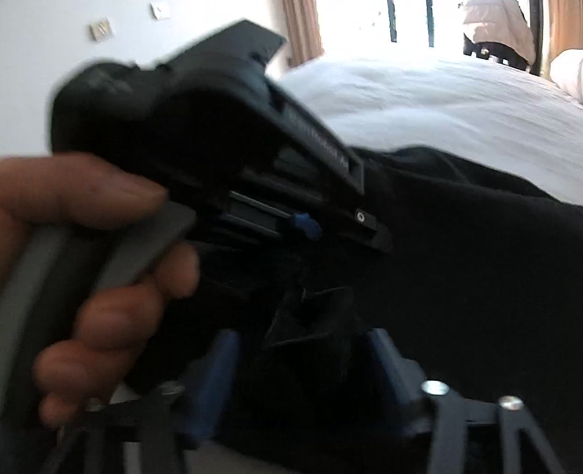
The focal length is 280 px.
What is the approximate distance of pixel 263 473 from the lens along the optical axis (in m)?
0.096

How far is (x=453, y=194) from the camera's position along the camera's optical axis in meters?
0.160

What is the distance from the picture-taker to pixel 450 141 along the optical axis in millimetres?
281

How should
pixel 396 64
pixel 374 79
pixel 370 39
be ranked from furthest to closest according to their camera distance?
pixel 370 39 > pixel 396 64 > pixel 374 79

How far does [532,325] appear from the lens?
103 mm

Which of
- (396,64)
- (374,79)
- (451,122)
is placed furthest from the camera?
(396,64)

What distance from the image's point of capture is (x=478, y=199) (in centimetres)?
15.2

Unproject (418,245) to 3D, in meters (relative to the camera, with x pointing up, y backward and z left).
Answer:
(-0.004, -0.155, -0.076)

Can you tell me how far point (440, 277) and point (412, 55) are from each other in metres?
1.043

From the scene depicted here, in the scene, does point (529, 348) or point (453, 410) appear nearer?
point (453, 410)

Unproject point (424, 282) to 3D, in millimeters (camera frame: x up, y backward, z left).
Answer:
(-24, -140, -73)

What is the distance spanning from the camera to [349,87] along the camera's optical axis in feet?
1.525

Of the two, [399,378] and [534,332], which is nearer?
[399,378]

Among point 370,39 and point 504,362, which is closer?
point 504,362

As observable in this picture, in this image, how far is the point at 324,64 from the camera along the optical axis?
691mm

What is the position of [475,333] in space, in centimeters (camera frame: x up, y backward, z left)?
(-4.8, -11.3, -9.4)

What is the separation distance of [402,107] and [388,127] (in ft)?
0.311

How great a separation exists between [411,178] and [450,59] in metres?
1.036

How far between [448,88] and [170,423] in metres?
0.645

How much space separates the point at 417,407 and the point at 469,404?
0.018m

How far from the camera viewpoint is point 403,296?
139 mm

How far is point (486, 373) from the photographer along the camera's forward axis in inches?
3.89

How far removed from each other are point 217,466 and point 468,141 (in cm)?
39.1
